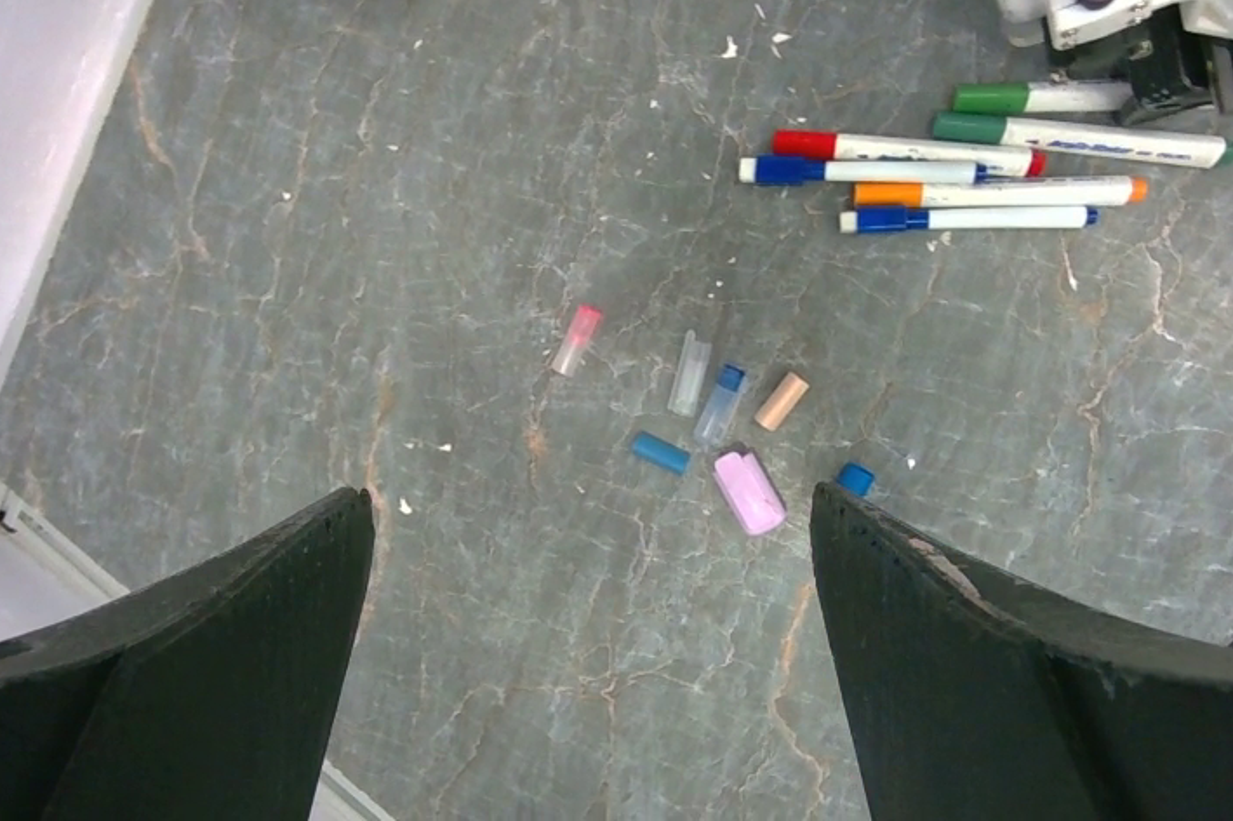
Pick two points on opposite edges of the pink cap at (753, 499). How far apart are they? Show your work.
Real size ≈ 4.5 cm
Opposite edges: (727, 452), (770, 530)
Apparent size = √((770 - 727)² + (530 - 452)²) = 89 px
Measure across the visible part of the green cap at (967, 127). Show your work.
Real size ≈ 3.0 cm
Opposite edges: (934, 124), (1004, 131)
Apparent size = √((1004 - 934)² + (131 - 124)²) = 70 px
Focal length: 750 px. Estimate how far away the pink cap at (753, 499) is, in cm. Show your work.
Distance from the camera = focal length · real size / apparent size = 750 · 4.5 / 89 = 37.9 cm
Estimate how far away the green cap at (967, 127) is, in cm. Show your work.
Distance from the camera = focal length · real size / apparent size = 750 · 3.0 / 70 = 32.1 cm
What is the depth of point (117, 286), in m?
0.51
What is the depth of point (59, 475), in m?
0.54
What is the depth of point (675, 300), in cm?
40.0
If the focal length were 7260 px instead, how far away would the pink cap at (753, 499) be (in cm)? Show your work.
Distance from the camera = focal length · real size / apparent size = 7260 · 4.5 / 89 = 367.1 cm
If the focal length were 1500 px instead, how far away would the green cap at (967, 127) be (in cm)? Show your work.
Distance from the camera = focal length · real size / apparent size = 1500 · 3.0 / 70 = 64.3 cm
